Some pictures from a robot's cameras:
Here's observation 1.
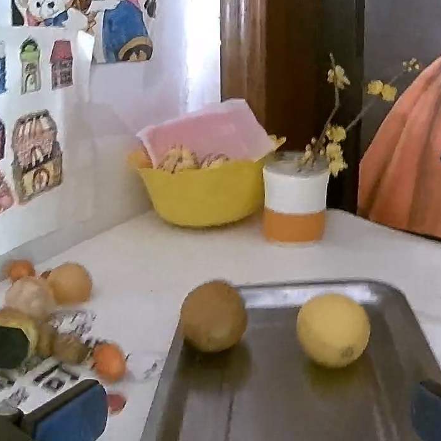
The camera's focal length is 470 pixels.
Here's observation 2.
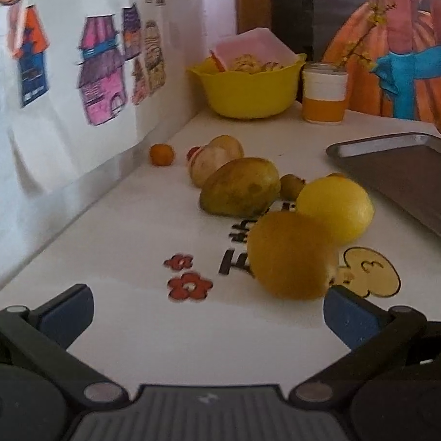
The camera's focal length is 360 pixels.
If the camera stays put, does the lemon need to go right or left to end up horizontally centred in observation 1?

left

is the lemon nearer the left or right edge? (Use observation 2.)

right

